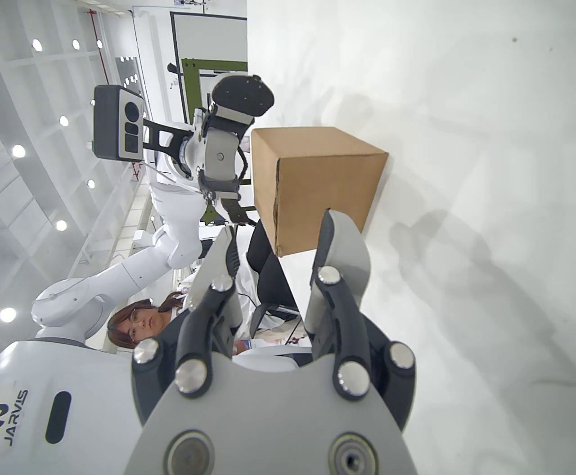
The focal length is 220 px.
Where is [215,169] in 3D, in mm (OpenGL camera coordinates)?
(-77, 63, -240)

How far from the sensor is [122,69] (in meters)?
5.272

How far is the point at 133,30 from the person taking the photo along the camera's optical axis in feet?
15.790

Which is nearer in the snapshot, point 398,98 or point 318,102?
point 398,98

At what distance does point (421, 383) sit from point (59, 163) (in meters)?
6.170

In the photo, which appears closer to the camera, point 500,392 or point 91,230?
point 500,392

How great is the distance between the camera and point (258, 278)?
3.032 feet

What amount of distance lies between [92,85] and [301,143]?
7.494 m

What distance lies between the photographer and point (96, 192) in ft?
16.324

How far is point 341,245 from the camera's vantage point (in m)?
0.093

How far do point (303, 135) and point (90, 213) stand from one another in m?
6.387

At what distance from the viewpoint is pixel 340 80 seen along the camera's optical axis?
18.3 centimetres

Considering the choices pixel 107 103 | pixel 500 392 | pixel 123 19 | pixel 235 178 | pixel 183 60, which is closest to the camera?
pixel 500 392

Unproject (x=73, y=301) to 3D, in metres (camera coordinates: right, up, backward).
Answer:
(-0.463, -0.168, -0.436)

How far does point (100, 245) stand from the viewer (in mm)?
4966

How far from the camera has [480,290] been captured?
9.8 centimetres

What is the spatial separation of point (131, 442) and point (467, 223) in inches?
19.78

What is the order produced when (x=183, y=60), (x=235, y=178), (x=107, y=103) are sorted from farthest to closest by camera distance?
(x=183, y=60) > (x=235, y=178) > (x=107, y=103)

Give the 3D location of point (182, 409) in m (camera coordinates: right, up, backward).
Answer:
(-0.024, -0.044, -0.047)

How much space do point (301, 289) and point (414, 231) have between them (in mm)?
282

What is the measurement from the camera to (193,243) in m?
0.561

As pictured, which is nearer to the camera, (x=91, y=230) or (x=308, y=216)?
(x=308, y=216)

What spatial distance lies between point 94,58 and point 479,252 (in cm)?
801.2
